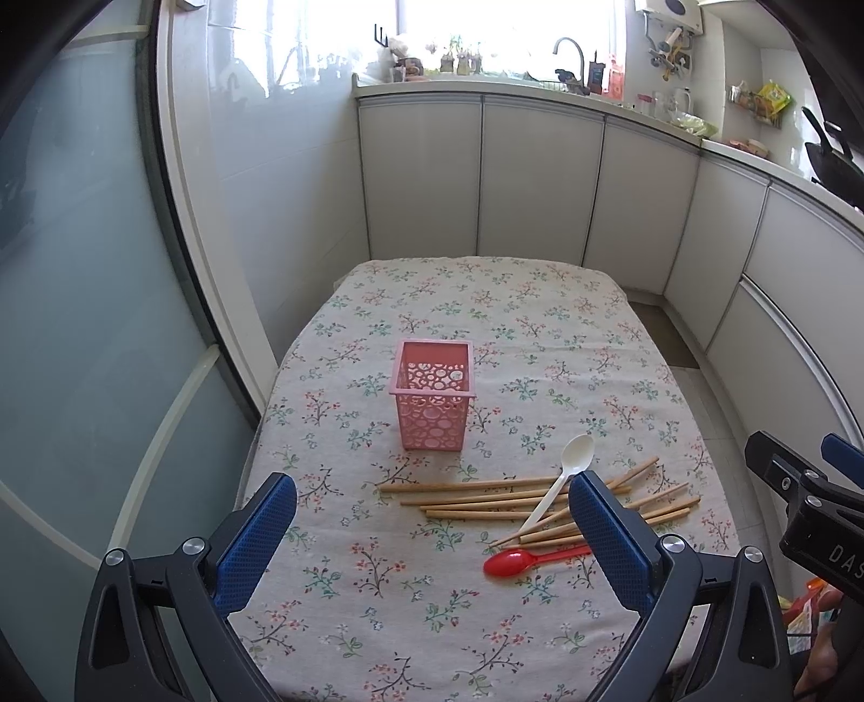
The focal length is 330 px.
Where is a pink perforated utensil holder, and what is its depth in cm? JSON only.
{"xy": [433, 373], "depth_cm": 37.0}
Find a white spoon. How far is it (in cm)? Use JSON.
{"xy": [577, 454], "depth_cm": 35.7}
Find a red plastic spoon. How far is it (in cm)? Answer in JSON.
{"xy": [511, 561], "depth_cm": 27.1}
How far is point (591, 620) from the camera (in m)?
0.229
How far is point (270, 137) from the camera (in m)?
0.465
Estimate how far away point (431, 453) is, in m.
0.373
